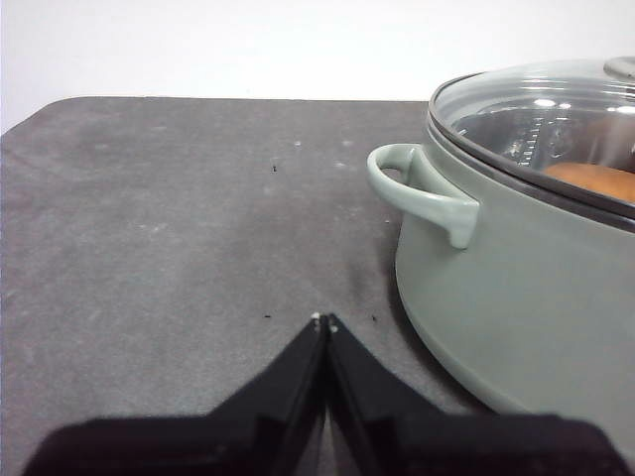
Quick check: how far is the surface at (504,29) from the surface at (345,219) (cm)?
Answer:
roughly 49.1 centimetres
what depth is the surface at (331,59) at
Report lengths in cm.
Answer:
roughly 70.5 centimetres
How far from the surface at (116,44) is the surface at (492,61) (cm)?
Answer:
roughly 58.0 centimetres
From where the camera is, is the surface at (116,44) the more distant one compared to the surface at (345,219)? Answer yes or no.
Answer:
yes
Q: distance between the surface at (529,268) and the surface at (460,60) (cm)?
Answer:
roughly 62.5 centimetres
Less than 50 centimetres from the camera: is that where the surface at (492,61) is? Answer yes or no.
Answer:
no
